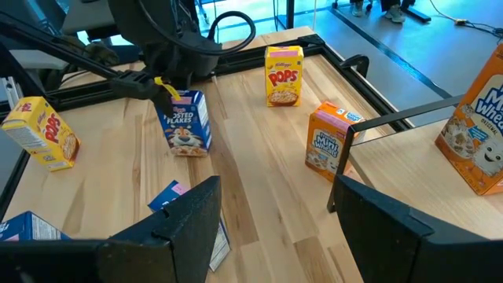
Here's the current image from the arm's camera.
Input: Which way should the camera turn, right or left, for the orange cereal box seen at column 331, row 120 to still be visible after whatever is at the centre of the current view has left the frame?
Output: Right
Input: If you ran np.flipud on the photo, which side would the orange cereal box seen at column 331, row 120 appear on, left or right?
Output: Right
